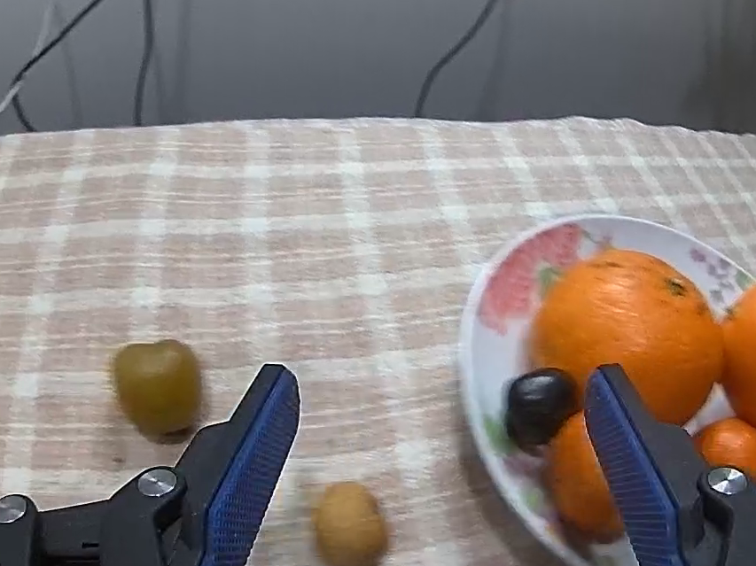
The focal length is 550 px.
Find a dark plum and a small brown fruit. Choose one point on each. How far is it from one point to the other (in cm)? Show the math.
Dark plum: at (538, 407), depth ≈ 15.5 cm
Small brown fruit: at (350, 526), depth ≈ 13.9 cm
Gap across the image ≈ 6.4 cm
Depth gap = 15.5 − 13.9 = 1.6 cm
Distance = √(gap across the image² + depth gap²) = √(6.4² + 1.6²) = 6.6 cm
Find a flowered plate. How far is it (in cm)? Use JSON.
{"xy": [486, 305], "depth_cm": 19.6}
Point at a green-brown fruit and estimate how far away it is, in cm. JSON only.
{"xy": [155, 387], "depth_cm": 15.0}
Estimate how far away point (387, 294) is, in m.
0.229
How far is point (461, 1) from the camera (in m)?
0.434
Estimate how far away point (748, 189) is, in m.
0.370
